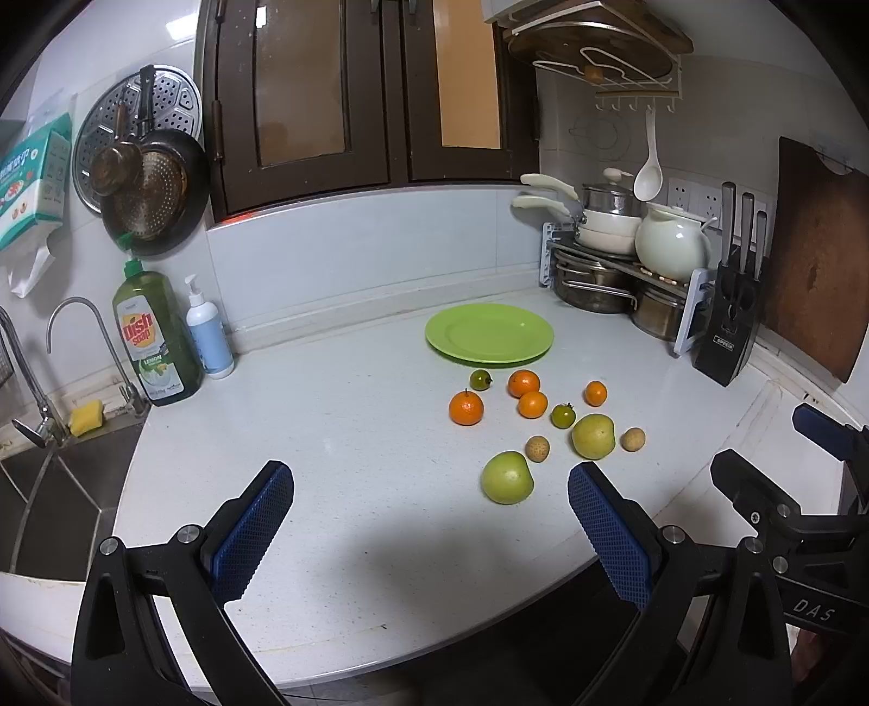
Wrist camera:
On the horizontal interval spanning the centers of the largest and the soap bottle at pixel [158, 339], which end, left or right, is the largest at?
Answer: right
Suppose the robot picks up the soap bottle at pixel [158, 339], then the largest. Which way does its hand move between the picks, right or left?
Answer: right
